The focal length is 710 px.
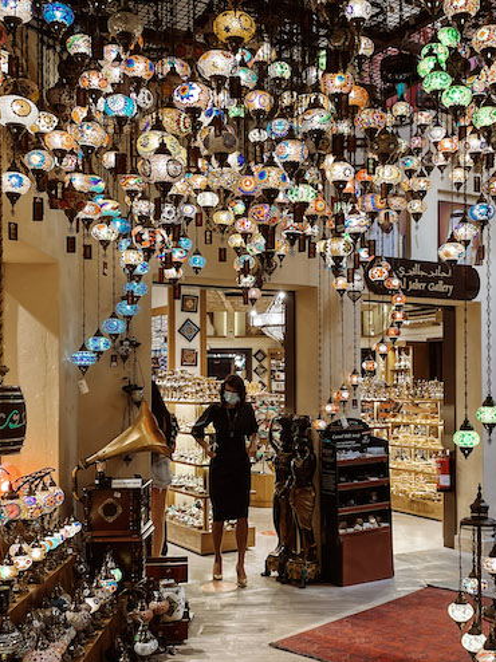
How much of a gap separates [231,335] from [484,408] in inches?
485

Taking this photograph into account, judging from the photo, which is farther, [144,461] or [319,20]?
[144,461]

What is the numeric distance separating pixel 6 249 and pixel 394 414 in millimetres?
9164

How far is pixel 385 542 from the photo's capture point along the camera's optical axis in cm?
784

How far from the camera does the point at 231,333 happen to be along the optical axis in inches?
692

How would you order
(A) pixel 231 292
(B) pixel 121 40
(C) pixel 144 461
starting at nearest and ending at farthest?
(B) pixel 121 40, (C) pixel 144 461, (A) pixel 231 292

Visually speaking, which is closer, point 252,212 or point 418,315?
point 252,212

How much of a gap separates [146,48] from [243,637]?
5.17 meters

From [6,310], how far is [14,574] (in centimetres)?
251

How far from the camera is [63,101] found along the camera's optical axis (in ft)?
15.8

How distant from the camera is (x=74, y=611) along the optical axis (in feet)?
15.4

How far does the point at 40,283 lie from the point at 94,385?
134 cm

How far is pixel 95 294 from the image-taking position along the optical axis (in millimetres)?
7126

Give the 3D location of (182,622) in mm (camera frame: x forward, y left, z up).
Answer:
(5750, 533, -2398)

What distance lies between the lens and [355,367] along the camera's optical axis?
8.49m

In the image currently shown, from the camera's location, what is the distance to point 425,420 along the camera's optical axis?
1199 centimetres

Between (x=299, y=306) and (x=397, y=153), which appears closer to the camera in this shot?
(x=397, y=153)

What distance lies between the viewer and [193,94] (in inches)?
156

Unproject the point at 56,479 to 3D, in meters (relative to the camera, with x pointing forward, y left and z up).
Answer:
(6.00, 1.59, -1.24)

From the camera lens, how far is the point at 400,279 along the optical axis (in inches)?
334

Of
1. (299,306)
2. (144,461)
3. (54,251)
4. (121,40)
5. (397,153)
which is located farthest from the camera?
(299,306)

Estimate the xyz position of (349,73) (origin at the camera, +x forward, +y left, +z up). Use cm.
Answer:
(396, -56, 141)

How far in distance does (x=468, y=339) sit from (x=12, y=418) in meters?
7.28
